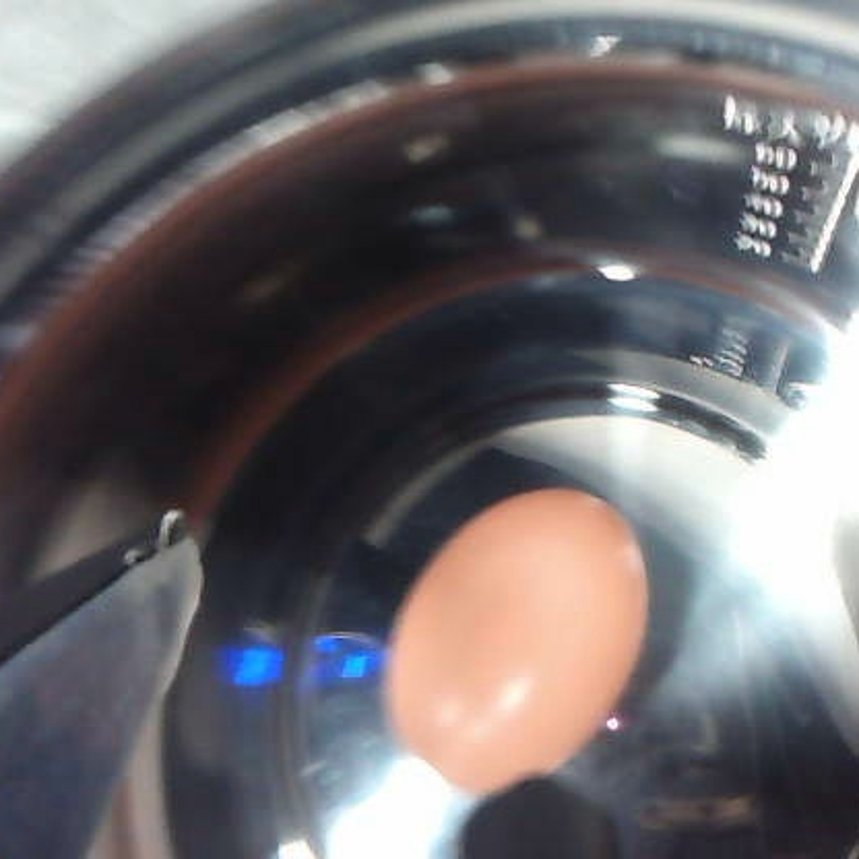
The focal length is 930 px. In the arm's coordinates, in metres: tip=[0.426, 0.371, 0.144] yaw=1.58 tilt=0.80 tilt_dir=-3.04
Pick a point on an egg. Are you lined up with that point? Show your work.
Egg: at (519, 639)
Where the gripper would land if it went straight down: (538, 582)
Gap right in the picture ≈ -0.003 m
Gap up in the picture ≈ -0.009 m
Picture right, in the arm's axes = (cos(yaw), sin(yaw)) = (cos(1.58), sin(1.58)) = (-0.009, 1.000)
Picture up, in the arm's axes = (-sin(yaw), cos(yaw)) = (-1.000, -0.009)
Move = gap right * picture right + gap up * picture up = -0.003 * (-0.009, 1.000) + (-0.009) * (-1.000, -0.009) = (0.009, -0.003) m
Goal = tip + move = (0.426, 0.371) + (0.009, -0.003) = (0.435, 0.368) m
Distance to move = sqrt(0.009^2 + (-0.003)^2) = 0.009 m
Lined up (within 0.02 m)? 0.009 < 0.02, so yes
